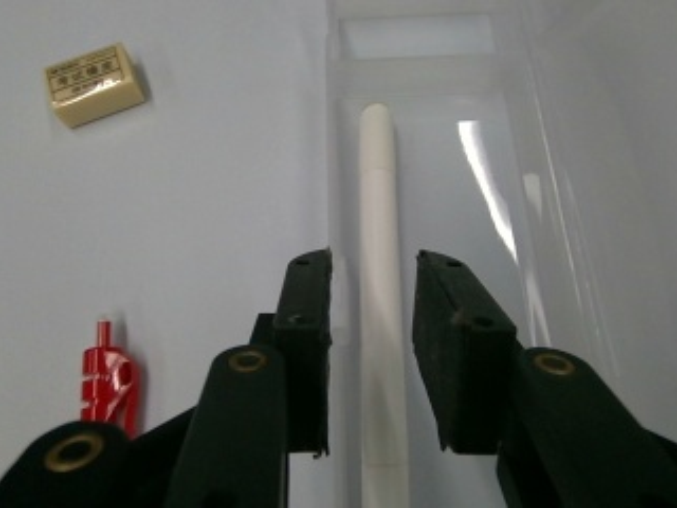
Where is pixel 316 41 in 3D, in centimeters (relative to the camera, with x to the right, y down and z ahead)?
(-0.9, -8.9, 19.1)

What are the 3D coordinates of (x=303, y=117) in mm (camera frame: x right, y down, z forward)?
(-14, -53, 178)

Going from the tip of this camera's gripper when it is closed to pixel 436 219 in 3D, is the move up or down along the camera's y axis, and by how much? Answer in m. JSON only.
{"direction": "up", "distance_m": 0.021}

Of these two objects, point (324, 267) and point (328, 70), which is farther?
point (328, 70)

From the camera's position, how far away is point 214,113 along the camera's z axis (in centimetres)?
18.0

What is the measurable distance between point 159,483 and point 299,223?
11.0 centimetres

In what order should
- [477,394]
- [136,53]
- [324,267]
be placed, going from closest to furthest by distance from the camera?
[477,394]
[324,267]
[136,53]

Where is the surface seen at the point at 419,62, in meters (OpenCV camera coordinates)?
(0.033, -0.077, 0.185)

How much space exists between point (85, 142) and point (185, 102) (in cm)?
4.2

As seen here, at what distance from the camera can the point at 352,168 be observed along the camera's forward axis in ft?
0.56

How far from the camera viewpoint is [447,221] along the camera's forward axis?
161 millimetres

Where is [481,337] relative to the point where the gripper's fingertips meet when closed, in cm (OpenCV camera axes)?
(1.6, 0.4, -4.0)

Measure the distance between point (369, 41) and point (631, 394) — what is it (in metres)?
0.16

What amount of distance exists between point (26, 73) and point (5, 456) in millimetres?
152

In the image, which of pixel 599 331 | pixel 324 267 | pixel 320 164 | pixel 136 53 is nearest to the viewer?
pixel 324 267

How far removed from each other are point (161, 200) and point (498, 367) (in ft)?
0.45

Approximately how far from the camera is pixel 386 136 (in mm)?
160

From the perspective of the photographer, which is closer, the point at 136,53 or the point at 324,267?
the point at 324,267

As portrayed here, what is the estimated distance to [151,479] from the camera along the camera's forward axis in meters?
0.06

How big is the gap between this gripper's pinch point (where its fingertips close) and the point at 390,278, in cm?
3.2

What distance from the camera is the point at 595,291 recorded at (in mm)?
151

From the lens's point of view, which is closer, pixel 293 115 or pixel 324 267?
pixel 324 267

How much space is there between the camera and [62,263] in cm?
16.0

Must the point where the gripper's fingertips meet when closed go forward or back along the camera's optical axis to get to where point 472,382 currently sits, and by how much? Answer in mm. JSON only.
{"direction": "back", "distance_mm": 39}

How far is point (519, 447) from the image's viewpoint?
0.07m

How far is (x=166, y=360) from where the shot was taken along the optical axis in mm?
147
